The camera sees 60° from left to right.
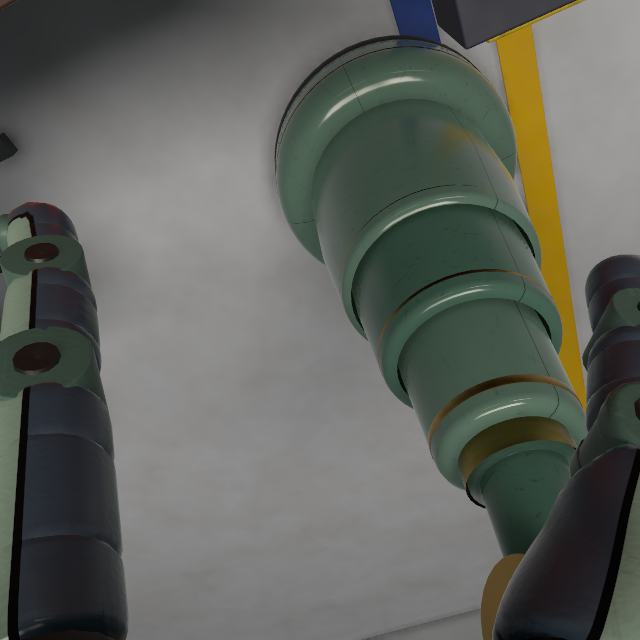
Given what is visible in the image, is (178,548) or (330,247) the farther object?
(178,548)

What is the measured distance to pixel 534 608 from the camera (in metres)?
0.045

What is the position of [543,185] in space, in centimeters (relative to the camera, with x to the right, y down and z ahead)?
(51.6, -31.0, 128.2)

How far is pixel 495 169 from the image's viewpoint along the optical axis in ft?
2.694

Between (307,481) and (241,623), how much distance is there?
3.702 feet

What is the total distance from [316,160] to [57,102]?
52.6cm

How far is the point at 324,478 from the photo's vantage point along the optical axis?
76.22 inches

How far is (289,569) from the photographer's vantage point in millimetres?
2317

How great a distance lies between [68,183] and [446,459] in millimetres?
1001

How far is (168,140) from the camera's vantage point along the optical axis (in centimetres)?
114.8

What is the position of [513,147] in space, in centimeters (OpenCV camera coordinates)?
(36.4, -32.5, 104.6)

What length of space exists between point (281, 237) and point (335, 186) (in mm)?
443

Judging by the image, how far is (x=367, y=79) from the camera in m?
0.944

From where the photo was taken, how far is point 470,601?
2.664 m

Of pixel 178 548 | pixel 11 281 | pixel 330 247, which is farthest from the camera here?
pixel 178 548

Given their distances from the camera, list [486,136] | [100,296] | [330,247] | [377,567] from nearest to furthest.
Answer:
[330,247], [486,136], [100,296], [377,567]

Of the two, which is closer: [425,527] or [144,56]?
[144,56]

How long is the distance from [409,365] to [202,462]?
1.320 meters

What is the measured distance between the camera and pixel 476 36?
0.958 feet

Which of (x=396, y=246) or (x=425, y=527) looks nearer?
(x=396, y=246)

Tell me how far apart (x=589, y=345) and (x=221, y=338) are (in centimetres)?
144.5

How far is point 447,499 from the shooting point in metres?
2.087

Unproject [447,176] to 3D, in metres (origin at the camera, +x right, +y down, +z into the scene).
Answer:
(0.175, -0.197, 0.764)
